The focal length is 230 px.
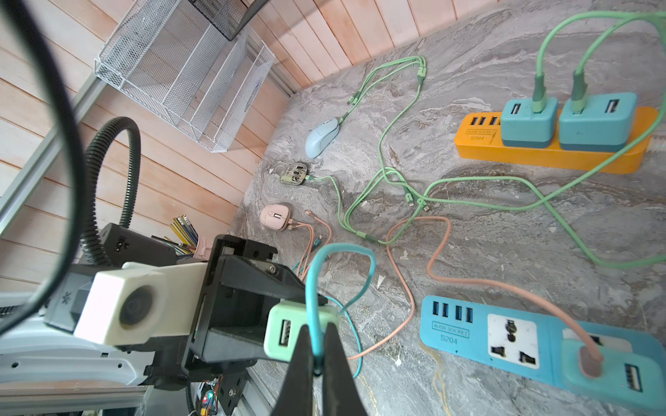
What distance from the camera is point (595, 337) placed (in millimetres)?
179

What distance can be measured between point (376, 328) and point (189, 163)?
666mm

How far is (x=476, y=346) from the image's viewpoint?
221mm

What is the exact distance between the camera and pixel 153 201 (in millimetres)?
657

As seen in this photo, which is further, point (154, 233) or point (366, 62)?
point (154, 233)

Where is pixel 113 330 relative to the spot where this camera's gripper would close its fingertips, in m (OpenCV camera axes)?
(-0.104, 0.008, 0.021)

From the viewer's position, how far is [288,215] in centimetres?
54.2

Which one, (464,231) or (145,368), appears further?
(145,368)

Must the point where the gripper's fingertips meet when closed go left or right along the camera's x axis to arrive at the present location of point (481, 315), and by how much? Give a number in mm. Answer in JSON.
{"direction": "right", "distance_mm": 158}

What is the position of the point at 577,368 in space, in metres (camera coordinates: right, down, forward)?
(0.165, 0.098, 0.149)

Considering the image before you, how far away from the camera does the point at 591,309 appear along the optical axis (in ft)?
0.669

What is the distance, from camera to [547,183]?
25.9cm

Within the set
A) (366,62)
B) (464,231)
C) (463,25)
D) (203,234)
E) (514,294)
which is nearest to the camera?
(514,294)

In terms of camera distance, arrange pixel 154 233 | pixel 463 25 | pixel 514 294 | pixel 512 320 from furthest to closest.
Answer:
pixel 154 233 > pixel 463 25 > pixel 514 294 > pixel 512 320

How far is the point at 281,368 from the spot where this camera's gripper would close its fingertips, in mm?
369

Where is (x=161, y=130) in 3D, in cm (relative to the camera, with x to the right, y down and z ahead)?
(-44.1, -19.3, 65.0)

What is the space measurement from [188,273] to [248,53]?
73.4 cm

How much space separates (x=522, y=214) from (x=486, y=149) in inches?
3.30

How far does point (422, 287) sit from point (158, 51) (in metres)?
0.766

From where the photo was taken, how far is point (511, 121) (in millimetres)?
240

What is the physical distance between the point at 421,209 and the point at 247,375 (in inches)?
16.47

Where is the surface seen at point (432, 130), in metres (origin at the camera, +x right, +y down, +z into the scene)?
(0.188, -0.117, 0.389)

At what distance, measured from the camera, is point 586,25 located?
0.975 ft

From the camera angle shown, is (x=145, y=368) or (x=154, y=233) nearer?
(x=145, y=368)

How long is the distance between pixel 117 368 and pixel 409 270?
0.458 meters

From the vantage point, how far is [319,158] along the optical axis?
574 millimetres

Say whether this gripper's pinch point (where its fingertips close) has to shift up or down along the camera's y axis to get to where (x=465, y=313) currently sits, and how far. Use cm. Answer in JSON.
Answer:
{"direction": "down", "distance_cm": 5.2}
